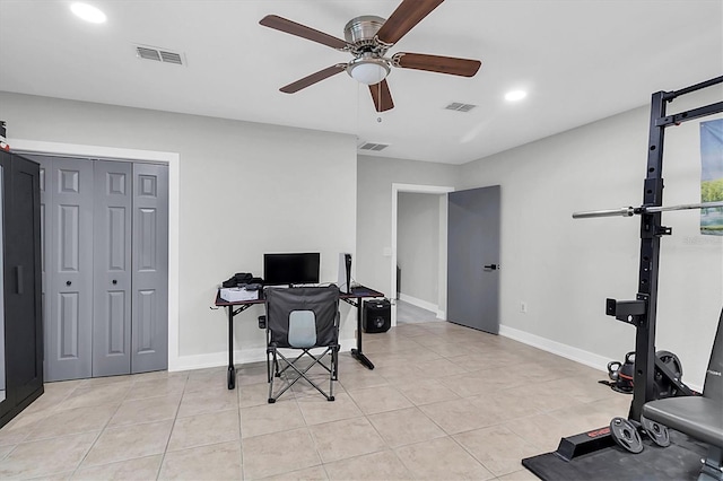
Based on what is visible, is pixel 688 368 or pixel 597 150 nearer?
pixel 688 368

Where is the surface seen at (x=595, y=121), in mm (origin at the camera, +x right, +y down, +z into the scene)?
(2496, -1269, 3809)

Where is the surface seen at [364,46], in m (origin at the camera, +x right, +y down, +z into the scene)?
(0.02, -1.06, 1.97)

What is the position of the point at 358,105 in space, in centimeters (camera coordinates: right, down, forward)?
(-3, -130, 345)

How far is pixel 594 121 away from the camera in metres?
3.81

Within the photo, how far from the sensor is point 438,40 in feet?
7.54

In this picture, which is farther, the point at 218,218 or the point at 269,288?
the point at 218,218

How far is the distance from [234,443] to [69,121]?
10.6ft

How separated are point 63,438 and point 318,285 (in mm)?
2445

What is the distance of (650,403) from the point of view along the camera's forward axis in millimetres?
1962

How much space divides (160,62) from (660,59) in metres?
3.58

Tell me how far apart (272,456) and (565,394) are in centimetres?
253

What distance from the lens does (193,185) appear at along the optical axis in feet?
12.2

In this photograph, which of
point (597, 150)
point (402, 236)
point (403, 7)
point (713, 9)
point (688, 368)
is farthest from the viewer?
point (402, 236)

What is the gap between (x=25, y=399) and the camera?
2844mm

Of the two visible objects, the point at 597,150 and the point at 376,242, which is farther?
the point at 376,242

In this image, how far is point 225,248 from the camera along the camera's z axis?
3.83 metres

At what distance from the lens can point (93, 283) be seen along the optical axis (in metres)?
3.44

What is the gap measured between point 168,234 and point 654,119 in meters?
4.18

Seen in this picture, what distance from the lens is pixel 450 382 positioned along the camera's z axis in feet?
11.2

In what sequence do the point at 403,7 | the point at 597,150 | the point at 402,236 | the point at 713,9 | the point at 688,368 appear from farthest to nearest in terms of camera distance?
the point at 402,236 > the point at 597,150 > the point at 688,368 > the point at 713,9 > the point at 403,7

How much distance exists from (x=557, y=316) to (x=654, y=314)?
2.03 meters

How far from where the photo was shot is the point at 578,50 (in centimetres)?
241
